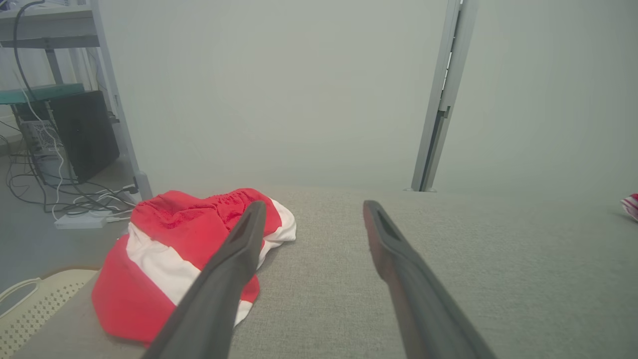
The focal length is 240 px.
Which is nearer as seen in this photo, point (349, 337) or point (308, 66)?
point (349, 337)

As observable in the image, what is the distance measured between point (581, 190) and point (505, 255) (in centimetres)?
76.0

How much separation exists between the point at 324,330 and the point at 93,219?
48.80 inches

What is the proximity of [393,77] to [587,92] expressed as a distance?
53.4 centimetres

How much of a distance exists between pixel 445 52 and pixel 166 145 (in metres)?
0.89

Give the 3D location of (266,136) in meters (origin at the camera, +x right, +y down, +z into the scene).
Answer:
(-0.165, -0.173, 0.768)

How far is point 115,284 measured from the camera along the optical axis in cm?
23.4

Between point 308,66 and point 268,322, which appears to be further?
point 308,66

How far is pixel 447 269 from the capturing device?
0.28 m

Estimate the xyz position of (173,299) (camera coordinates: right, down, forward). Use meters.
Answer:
(-0.133, 0.098, 0.219)

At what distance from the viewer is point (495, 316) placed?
0.23 meters

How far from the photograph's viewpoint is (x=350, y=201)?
1.401 ft

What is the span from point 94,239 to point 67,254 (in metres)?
0.10

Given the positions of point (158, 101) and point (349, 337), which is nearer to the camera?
point (349, 337)

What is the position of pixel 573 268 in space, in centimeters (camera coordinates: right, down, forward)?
(30.7, 9.2, 28.0)

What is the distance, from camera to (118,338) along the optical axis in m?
0.20

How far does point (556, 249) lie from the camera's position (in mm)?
313

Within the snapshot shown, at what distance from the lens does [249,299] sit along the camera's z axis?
0.762 ft

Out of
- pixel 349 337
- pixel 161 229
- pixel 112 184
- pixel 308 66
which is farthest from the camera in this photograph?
pixel 112 184

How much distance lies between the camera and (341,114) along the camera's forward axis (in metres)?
0.72

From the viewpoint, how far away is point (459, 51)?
0.63 meters

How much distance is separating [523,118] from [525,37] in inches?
8.35

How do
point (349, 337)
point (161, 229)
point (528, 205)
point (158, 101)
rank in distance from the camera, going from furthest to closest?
point (158, 101)
point (528, 205)
point (161, 229)
point (349, 337)
